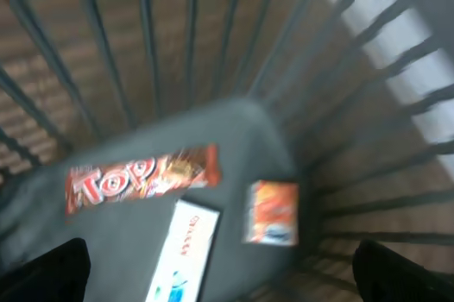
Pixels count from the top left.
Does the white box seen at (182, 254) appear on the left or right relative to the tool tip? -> In this image, the white box sits on the gripper's left.
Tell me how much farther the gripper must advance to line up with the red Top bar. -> In the gripper's forward direction, the gap from the tips to the red Top bar measures 0.221 m.
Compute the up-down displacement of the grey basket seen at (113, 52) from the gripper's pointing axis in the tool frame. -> According to the wrist camera, the grey basket sits relative to the claw's center line at 0.049 m up.
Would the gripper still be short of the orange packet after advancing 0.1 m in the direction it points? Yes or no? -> Yes
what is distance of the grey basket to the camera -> Looking through the camera, the grey basket is about 0.216 m away.
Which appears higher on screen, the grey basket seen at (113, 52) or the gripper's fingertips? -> In the photo, the grey basket seen at (113, 52) appears higher than the gripper's fingertips.
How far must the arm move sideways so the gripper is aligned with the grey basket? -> The TCP must translate sideways to align with the grey basket, by 0.081 m left.
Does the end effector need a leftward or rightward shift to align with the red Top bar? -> Relative to the end effector, the red Top bar falls on the left.
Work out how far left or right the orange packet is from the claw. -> Centering the tool tip on the orange packet calls for a sideways translation of 0.064 m right.
